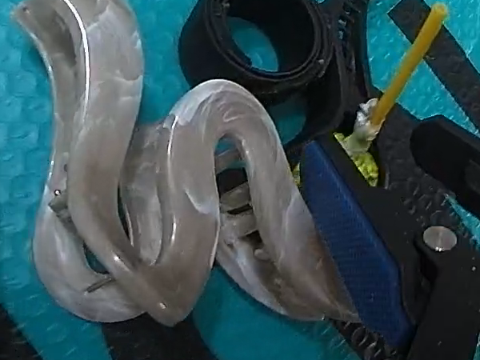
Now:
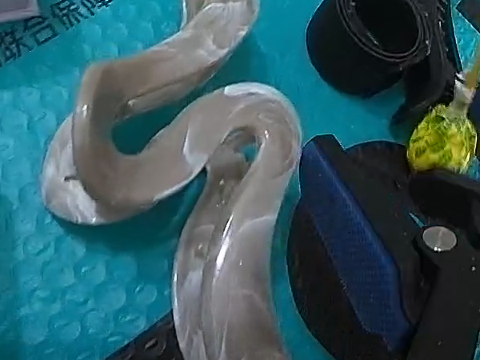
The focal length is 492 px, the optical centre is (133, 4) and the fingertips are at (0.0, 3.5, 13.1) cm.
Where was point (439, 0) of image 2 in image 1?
[347, 7]
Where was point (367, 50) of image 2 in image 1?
[235, 65]
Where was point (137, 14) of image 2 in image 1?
out of view
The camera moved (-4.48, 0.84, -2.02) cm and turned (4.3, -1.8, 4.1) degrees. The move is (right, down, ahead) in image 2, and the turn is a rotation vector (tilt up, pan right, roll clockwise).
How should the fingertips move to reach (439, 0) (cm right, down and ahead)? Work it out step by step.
Match in image 1: (347, 7)
Lens distortion: too large to triangulate
Estimated depth ≈ 17.0 cm
Right of the camera ≈ 12.3 cm
Down from the camera ≈ -0.2 cm
Offset = (right, down, depth) - fingertips = (12.3, -0.2, 17.0) - (0.0, 3.5, 13.1) = (12.3, -3.7, 3.9) cm
Would the fingertips close on that exact spot? no
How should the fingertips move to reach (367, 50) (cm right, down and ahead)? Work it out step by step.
Match in image 1: (235, 65)
Lens distortion: too large to triangulate
Estimated depth ≈ 14.8 cm
Right of the camera ≈ 7.7 cm
Down from the camera ≈ 1.5 cm
Offset = (right, down, depth) - fingertips = (7.7, 1.5, 14.8) - (0.0, 3.5, 13.1) = (7.7, -2.0, 1.7) cm
Would the fingertips close on that exact spot? no
